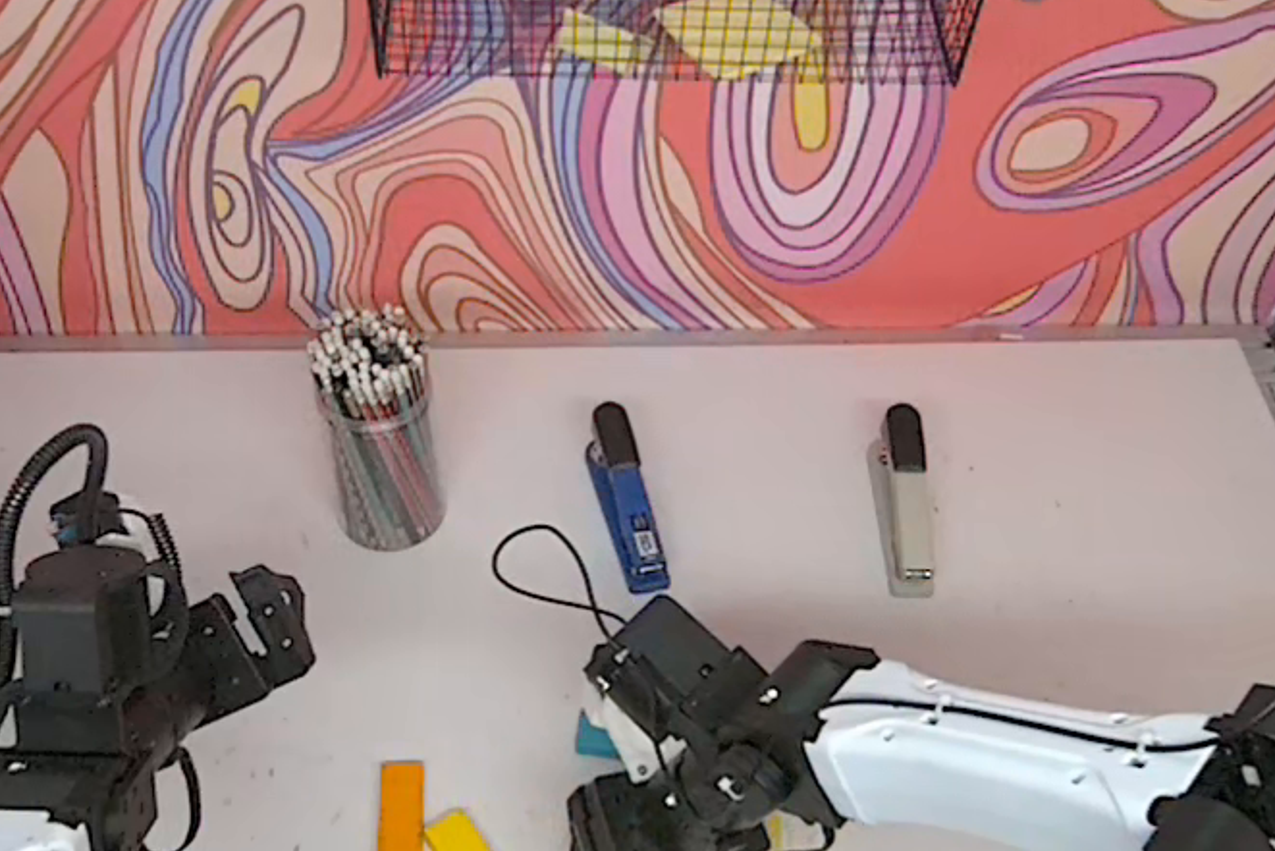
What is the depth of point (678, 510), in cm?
111.3
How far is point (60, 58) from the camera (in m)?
1.057
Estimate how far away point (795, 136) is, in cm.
112.7
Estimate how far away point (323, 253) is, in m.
1.201
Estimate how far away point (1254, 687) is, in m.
0.535
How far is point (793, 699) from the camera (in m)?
0.682
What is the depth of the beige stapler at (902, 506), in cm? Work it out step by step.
Edge pixels: (892, 410), (911, 601)
Actual span ~ 15.0 cm
Apparent span = sqrt((911 - 892)**2 + (601 - 410)**2) = 192 px
Focal length ~ 1410 px
Depth = focal length * actual span / apparent span = 1410 * 15.0 / 192 = 110.2 cm
